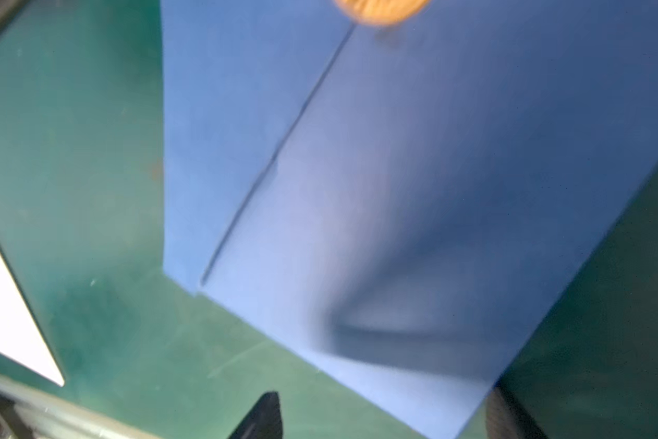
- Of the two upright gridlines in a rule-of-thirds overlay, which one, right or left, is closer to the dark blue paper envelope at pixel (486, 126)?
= right
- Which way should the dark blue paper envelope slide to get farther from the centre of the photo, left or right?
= right
